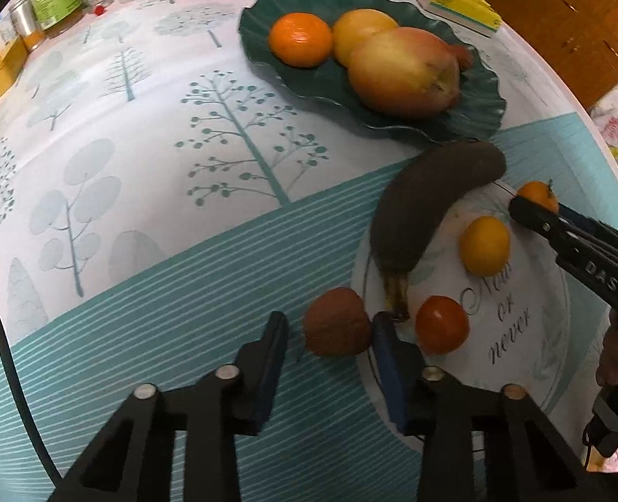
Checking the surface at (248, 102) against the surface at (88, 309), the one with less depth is the surface at (88, 309).
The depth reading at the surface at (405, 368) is 0.081 m.
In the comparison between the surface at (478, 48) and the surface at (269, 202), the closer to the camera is the surface at (269, 202).
